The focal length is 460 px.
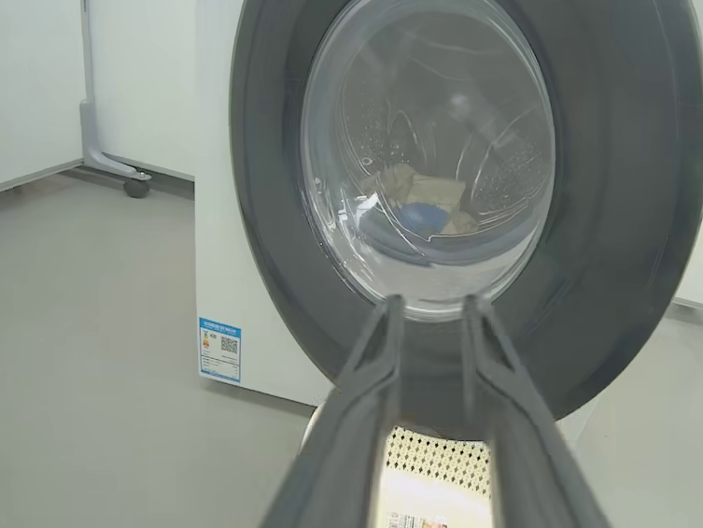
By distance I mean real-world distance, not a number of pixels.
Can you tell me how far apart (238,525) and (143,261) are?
2.226 feet

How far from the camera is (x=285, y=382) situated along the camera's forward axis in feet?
2.35

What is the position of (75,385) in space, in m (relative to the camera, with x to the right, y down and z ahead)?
(-0.405, 0.179, 0.758)

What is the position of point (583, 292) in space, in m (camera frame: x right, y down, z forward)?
(0.147, 0.019, 0.272)

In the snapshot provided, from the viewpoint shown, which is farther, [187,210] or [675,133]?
[187,210]

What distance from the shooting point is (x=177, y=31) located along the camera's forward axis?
1.12 m

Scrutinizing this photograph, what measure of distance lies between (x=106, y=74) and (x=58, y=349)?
756mm

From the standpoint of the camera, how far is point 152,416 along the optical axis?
0.72 meters

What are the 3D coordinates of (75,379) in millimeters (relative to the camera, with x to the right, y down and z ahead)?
(-410, 173, 768)

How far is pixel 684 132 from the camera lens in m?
0.21

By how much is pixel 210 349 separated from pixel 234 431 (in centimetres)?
12.3

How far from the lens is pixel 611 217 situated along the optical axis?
0.820 feet

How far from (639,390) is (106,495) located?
0.93 meters

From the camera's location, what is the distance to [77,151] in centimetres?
131.5

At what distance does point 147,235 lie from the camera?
3.930 ft

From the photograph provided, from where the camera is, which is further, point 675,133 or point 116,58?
point 116,58

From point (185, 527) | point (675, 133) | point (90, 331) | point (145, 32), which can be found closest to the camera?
point (675, 133)

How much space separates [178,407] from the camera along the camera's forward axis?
29.02 inches

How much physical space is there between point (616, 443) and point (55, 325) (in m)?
0.99

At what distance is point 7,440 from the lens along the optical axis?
66.4 cm

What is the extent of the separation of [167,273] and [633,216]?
0.99 meters

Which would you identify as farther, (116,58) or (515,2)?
(116,58)

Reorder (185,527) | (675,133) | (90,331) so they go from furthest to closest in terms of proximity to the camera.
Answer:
(90,331) > (185,527) > (675,133)
